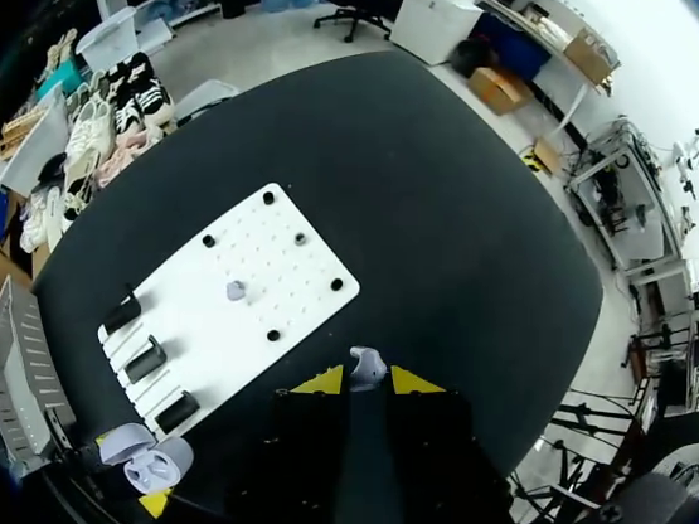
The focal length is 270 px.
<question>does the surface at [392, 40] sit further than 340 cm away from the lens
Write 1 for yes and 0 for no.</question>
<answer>0</answer>
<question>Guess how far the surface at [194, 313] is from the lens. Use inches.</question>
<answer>Approximately 9.4 in</answer>
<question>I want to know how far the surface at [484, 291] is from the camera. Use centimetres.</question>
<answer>Approximately 30.3 cm</answer>
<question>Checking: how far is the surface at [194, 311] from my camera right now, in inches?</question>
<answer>Approximately 9.4 in</answer>
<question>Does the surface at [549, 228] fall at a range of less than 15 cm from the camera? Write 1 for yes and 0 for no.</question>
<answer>0</answer>
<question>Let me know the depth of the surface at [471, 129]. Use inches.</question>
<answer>Approximately 15.1 in</answer>
